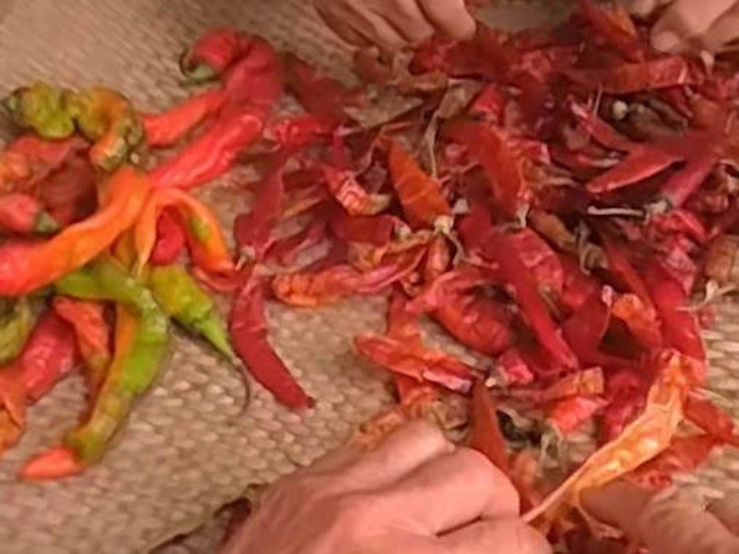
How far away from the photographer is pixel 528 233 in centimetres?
49.3

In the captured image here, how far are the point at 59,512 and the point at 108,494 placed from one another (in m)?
0.021

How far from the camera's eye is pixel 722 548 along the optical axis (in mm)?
259

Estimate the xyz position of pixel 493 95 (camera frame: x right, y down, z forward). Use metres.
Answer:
(0.077, -0.112, 0.573)

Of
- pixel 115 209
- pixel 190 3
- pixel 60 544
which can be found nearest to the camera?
pixel 60 544

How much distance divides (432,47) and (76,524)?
0.370 m

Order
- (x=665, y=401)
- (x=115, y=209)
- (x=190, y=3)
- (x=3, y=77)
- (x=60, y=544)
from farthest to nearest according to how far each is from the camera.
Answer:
(x=190, y=3), (x=3, y=77), (x=115, y=209), (x=60, y=544), (x=665, y=401)

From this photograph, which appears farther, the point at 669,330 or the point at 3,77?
the point at 3,77

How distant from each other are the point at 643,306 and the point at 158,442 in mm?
234

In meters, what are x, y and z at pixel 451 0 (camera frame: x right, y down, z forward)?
(0.043, -0.147, 0.493)

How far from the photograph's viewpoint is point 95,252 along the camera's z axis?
1.518 ft

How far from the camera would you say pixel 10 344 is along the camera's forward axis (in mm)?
434

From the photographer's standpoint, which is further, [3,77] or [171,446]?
[3,77]

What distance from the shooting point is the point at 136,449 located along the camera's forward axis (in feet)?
1.390

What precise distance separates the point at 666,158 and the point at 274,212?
8.37 inches

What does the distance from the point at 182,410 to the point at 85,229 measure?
3.91 inches

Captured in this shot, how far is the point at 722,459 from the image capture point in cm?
40.8

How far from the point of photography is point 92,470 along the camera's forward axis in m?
0.413

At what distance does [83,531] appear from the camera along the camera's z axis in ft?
1.299

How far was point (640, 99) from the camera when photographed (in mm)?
562

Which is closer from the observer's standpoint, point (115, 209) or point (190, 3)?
point (115, 209)

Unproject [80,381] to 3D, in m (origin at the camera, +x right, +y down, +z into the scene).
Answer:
(-0.140, 0.051, 0.454)

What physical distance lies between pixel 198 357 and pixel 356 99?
20.9 centimetres
